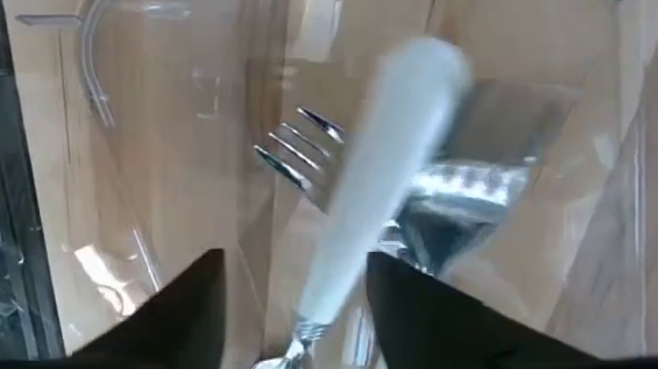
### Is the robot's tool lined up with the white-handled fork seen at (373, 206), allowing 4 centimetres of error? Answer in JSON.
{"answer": true}

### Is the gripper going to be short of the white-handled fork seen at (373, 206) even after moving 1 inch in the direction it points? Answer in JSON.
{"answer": false}

